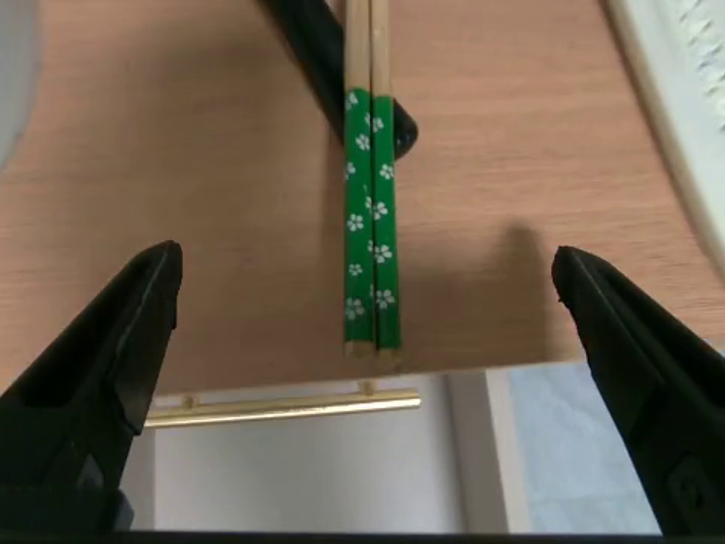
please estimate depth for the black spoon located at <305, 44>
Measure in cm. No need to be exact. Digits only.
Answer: 16
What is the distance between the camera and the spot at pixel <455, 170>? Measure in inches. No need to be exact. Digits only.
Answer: 6
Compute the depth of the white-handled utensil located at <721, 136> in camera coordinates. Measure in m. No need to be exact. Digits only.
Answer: 0.16
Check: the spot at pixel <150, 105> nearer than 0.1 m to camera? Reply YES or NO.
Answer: NO
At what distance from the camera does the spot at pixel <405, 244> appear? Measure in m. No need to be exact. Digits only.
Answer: 0.15
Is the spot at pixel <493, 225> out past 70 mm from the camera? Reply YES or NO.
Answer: YES
